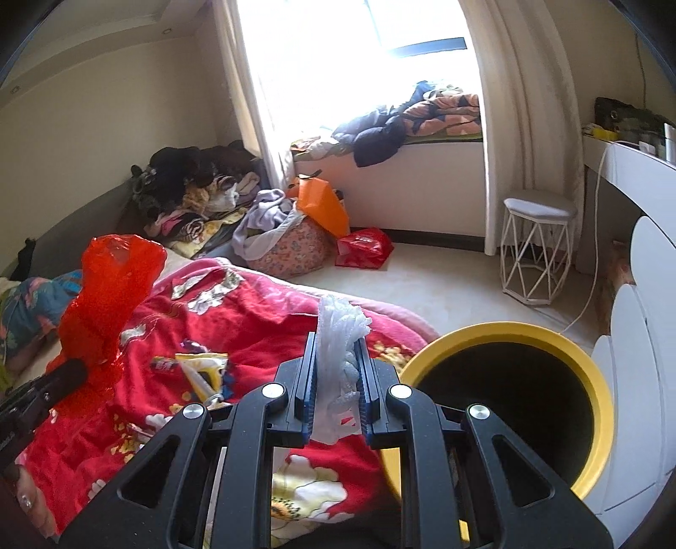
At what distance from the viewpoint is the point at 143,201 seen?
1.38m

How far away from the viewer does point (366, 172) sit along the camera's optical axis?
1517mm

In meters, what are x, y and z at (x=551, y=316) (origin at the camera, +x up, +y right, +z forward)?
(-0.165, 0.914, 0.808)

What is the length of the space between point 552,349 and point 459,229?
50.67 inches

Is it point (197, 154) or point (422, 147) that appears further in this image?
point (197, 154)

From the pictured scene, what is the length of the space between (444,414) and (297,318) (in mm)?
342

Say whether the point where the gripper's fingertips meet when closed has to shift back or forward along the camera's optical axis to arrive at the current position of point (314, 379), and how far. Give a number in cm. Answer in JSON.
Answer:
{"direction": "back", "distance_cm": 3.8}

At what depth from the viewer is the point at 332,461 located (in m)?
0.21

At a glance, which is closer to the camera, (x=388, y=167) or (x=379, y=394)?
(x=379, y=394)

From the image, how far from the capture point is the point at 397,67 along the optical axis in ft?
4.29

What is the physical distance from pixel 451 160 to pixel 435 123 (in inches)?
8.43

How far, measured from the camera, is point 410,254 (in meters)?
1.53

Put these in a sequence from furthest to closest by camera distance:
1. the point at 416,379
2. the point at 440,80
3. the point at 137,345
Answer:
the point at 440,80, the point at 137,345, the point at 416,379

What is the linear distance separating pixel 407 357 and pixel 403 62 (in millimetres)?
1860

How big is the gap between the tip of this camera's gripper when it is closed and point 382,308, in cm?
30.1

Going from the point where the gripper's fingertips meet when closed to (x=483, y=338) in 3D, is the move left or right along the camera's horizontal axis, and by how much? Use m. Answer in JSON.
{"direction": "right", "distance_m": 0.186}

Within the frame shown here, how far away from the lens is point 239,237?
59.55 inches

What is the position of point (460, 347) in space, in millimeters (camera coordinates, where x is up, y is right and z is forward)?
(-88, 154, 290)

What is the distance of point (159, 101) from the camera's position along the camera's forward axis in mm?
1651

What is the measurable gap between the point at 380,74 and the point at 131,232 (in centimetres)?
227.1

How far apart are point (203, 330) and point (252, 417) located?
43.7 cm

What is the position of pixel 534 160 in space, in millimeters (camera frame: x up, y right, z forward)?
(538, 907, 838)

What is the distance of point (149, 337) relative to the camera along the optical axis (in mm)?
466

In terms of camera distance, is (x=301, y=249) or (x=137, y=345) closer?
(x=137, y=345)

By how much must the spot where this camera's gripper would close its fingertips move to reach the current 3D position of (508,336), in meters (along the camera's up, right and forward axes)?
(-0.039, 0.218, 0.144)

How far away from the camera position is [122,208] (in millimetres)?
1516

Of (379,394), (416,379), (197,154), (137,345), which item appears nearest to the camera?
(379,394)
